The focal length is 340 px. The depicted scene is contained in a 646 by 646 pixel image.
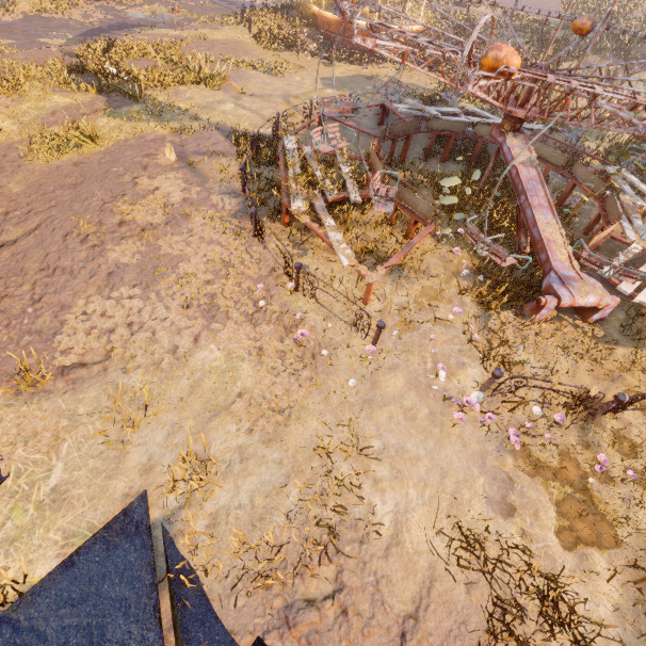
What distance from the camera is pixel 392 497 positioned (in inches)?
188

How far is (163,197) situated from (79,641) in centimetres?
832

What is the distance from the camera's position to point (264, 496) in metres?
4.65

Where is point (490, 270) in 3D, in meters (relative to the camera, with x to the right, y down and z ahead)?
(4.11, -1.30, 8.37)

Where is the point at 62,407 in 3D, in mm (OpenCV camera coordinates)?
(-4058, 1314, 5304)

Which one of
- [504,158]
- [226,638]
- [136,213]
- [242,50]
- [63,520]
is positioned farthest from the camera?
[242,50]

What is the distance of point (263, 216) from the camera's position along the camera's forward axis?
8.59m

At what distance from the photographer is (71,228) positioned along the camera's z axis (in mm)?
7449

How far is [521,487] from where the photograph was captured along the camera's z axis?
506cm

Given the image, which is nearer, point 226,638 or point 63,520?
point 226,638

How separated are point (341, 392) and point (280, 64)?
1809 cm

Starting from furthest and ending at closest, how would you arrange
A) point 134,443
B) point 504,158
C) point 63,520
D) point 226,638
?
point 504,158 > point 134,443 > point 63,520 > point 226,638

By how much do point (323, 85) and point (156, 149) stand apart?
1015cm

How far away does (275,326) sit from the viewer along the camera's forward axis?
6.40m

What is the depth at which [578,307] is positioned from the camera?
7713 mm

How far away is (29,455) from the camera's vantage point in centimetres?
482

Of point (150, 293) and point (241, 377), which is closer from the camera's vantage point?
point (241, 377)

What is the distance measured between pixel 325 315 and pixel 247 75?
15.0 meters

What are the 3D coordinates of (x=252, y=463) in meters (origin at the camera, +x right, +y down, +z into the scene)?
(-1.02, 2.00, 4.91)

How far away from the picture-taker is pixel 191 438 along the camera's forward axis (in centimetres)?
476

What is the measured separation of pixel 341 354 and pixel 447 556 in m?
3.25

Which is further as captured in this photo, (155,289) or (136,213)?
(136,213)

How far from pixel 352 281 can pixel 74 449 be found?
5.64 meters
